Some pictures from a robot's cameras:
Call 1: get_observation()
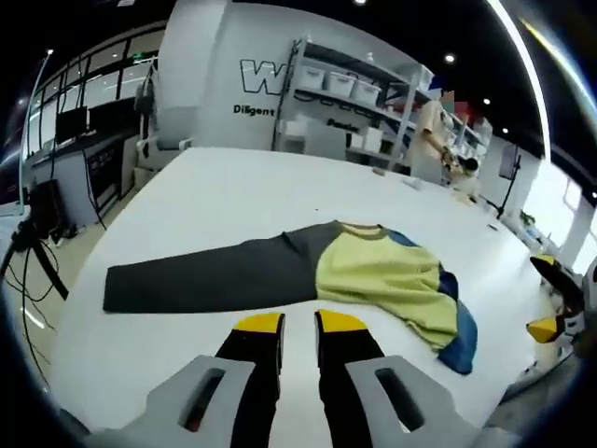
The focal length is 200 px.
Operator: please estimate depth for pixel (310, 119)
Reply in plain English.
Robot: In this image, the depth of pixel (310, 119) is roughly 204.6 centimetres.
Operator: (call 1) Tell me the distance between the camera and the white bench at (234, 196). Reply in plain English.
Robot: The white bench at (234, 196) is at a depth of 46.5 centimetres.
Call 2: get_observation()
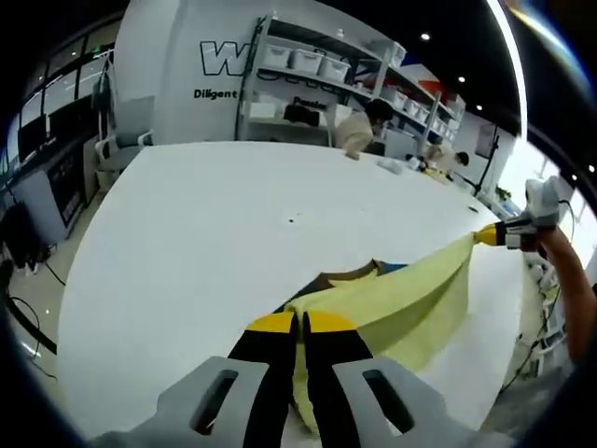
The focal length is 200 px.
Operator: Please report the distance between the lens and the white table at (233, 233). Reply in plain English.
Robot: From the viewpoint of this photo, the white table at (233, 233) is 34.7 centimetres away.
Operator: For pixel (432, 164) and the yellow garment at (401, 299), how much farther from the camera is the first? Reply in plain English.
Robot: In this image, pixel (432, 164) is behind the yellow garment at (401, 299) by roughly 124.5 centimetres.
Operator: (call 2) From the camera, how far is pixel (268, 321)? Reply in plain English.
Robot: The depth of pixel (268, 321) is 9.6 centimetres.
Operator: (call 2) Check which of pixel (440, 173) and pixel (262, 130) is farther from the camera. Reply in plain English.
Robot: Comparing pixel (440, 173) with pixel (262, 130), the object at greater depth is pixel (262, 130).
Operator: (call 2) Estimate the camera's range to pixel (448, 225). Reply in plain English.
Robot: The range from the camera to pixel (448, 225) is 60.5 centimetres.
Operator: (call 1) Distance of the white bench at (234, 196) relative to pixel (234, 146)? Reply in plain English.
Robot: The white bench at (234, 196) lies at a distance from pixel (234, 146) of about 218.9 centimetres.
